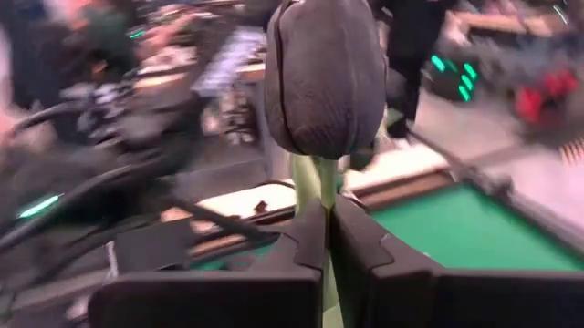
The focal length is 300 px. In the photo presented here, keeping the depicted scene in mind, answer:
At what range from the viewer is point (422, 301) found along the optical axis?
3.9 centimetres

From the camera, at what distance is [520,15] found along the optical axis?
272.1 centimetres

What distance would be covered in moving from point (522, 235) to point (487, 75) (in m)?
3.210

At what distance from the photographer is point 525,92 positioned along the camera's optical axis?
276.9 centimetres

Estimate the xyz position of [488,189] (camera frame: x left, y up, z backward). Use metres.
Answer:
(-0.445, -0.064, -0.662)

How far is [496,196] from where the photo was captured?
653 mm

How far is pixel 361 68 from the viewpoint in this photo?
0.272ft

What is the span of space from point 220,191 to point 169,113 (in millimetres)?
1779

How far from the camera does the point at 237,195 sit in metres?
0.706

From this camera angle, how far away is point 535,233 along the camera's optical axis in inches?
22.60

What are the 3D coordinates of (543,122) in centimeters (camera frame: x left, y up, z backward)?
(-244.1, 37.5, -284.0)

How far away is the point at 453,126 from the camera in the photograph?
288.5 cm

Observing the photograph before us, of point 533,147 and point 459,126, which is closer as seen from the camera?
point 533,147

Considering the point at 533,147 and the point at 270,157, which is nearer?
the point at 270,157

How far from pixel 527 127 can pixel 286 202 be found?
10.261 ft

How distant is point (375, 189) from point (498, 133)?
2.677m

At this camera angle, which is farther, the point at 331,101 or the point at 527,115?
the point at 527,115

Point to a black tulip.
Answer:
(325, 77)
